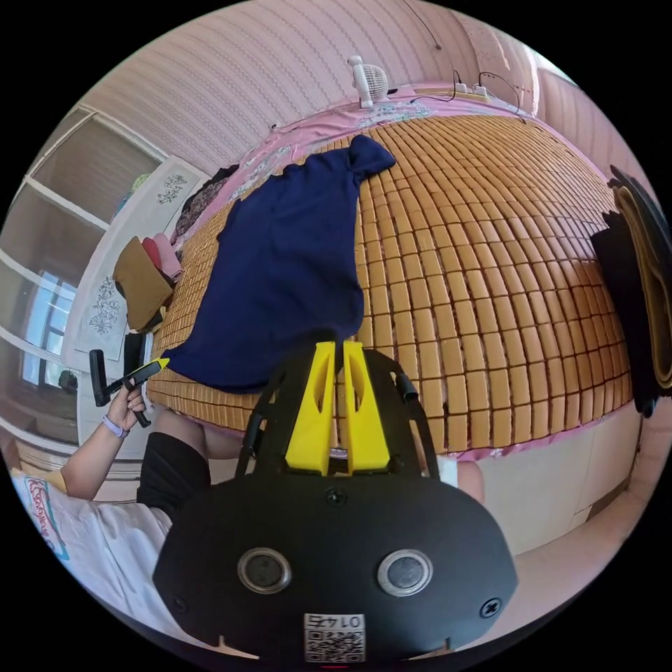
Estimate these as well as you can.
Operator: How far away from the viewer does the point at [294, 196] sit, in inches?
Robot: It's 14.5 in away.
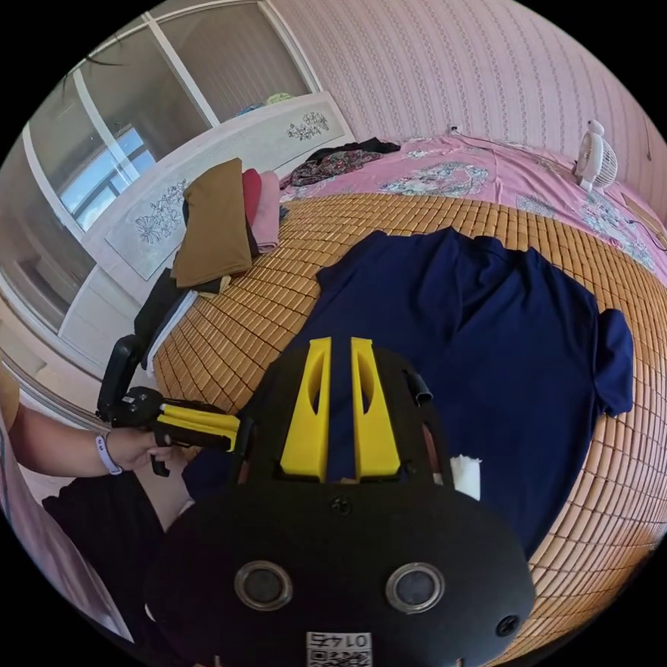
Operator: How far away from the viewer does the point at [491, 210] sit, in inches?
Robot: It's 13.6 in away.
